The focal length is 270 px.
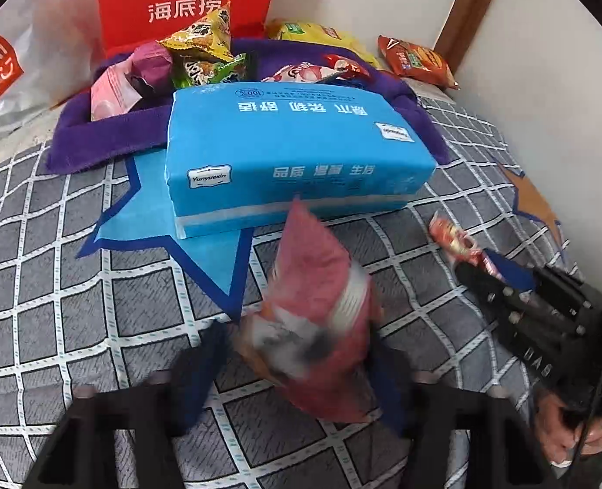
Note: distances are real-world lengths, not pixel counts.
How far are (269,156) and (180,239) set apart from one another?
0.07 meters

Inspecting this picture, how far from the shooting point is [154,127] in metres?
0.16

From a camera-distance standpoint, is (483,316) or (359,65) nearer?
(483,316)

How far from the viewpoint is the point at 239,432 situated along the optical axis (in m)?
0.09

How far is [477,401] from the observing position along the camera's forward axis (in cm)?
6.0

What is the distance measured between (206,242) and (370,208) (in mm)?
106

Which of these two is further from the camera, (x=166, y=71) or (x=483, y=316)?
(x=166, y=71)

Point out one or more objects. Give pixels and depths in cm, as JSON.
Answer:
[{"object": "blue pack", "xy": [296, 146], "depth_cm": 12.0}]

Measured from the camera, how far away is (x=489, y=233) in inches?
8.17

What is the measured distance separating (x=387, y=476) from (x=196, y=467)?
0.09 meters

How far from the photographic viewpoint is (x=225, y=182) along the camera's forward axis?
0.11 m

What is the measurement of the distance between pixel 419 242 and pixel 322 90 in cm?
12.3

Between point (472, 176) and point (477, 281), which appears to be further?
point (472, 176)

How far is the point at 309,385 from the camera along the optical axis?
0.09 m

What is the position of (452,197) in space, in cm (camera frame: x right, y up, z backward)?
(14.2, 4.5, -22.0)

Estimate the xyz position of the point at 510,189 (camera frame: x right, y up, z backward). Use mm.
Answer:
(273, 75, -265)

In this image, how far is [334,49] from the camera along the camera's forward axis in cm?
31.1

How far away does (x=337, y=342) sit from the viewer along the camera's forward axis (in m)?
0.09
